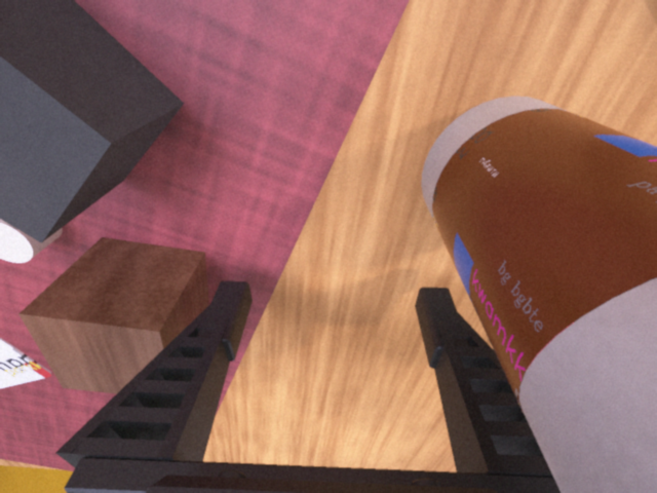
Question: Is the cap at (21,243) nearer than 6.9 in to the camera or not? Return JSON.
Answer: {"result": true}

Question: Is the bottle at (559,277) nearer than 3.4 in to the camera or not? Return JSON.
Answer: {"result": true}

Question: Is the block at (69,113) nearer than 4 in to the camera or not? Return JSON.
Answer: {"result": true}

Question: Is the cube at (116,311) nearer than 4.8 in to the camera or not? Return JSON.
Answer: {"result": true}

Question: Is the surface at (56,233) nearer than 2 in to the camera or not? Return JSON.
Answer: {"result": false}

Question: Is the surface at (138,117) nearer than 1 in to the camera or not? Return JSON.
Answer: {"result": false}

